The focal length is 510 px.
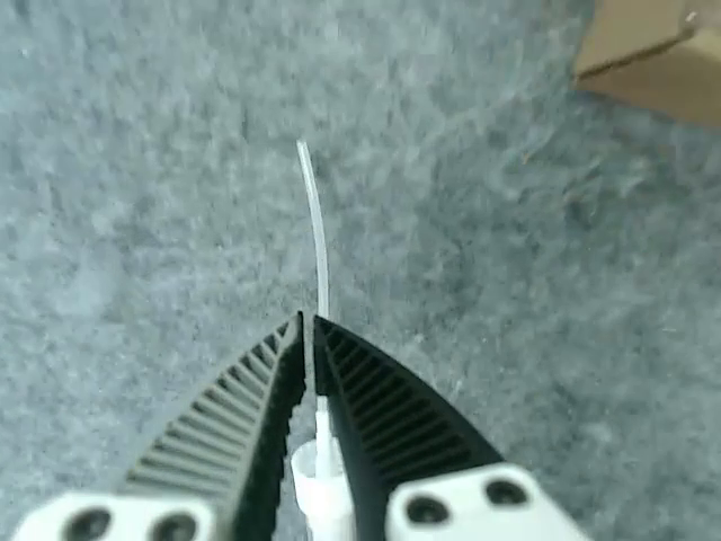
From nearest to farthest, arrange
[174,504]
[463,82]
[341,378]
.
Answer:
[174,504], [341,378], [463,82]

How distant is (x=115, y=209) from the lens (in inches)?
6.33

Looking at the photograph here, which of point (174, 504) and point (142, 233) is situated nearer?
point (174, 504)

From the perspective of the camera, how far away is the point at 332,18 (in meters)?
0.151

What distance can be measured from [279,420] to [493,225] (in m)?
0.093

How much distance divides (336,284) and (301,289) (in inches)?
0.45

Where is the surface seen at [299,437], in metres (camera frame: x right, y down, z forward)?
(-0.020, 0.054, 0.172)

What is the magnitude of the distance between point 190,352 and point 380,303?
65 millimetres

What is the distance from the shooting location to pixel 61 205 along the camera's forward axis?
161 millimetres

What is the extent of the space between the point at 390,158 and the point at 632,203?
7.7cm

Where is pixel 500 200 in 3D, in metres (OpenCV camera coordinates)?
(0.045, -0.024, 0.160)

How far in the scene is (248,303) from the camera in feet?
0.545

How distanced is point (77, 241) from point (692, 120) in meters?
0.194

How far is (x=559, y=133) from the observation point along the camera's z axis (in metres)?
0.156

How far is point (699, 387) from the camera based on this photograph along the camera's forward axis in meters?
0.171

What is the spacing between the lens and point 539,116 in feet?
0.510

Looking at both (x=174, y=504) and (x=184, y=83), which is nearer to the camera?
(x=174, y=504)

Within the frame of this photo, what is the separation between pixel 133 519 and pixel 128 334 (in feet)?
0.355

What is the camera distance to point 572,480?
0.178 m

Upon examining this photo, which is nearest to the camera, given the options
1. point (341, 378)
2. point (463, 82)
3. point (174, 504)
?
point (174, 504)

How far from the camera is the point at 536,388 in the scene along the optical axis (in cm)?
17.2

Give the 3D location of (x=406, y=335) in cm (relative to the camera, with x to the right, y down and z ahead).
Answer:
(1.6, 1.9, 16.9)

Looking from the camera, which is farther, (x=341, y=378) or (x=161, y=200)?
(x=161, y=200)
